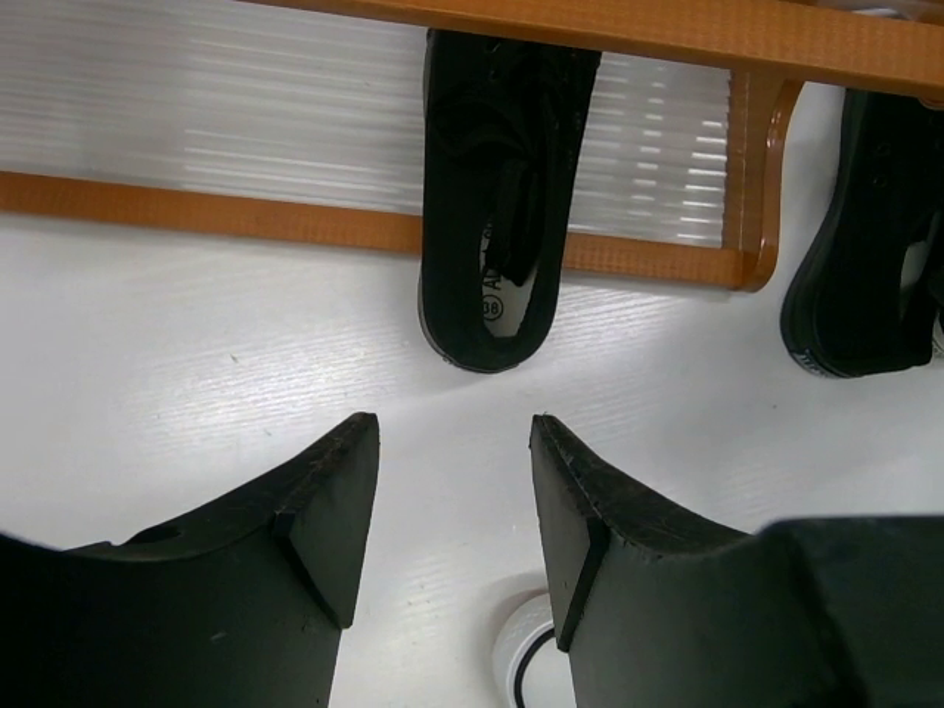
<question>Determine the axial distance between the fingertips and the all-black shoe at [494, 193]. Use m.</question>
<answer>About 0.125 m</answer>
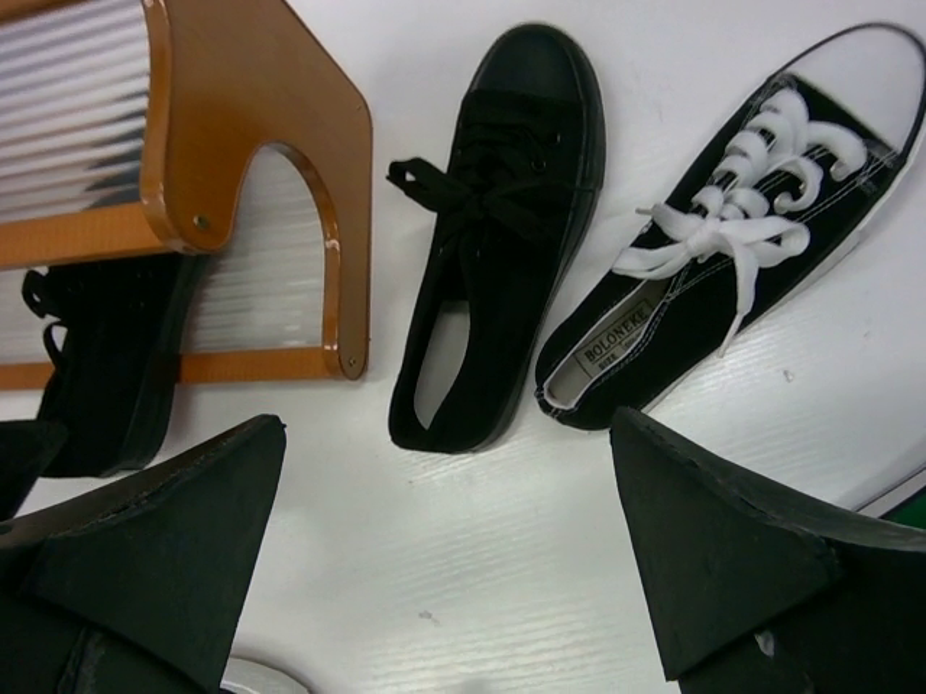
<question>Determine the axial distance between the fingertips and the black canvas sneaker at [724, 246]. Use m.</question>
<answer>About 0.099 m</answer>
